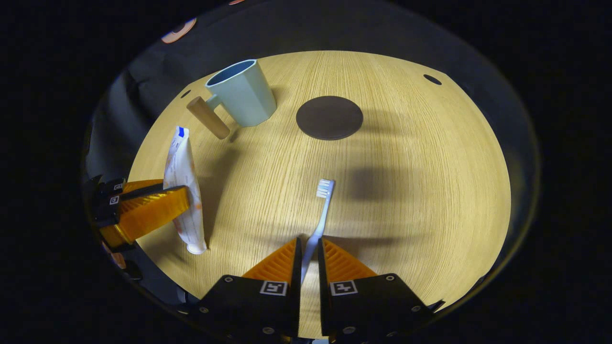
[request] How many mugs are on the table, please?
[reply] Just one mug.
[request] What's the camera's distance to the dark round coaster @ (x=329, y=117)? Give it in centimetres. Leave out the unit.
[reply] 18.0
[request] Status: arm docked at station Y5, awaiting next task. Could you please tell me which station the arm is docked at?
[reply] Station Y5
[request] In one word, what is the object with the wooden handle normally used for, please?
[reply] Drinking
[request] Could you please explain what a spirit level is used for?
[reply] A spirit level is used to check whether a surface is perfectly horizontal or vertical.
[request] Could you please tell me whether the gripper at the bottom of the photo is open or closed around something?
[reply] It is closed around the handle of a toothbrush.
